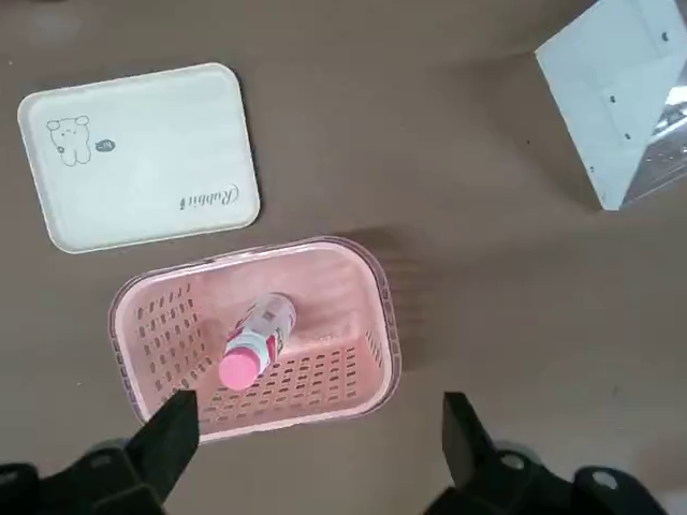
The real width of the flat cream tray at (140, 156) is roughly 31.1 cm.
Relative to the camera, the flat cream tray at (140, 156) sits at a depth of 57.3 cm.
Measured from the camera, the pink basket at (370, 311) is 45.2 cm away.
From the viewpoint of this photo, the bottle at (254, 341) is 43.3 cm away.
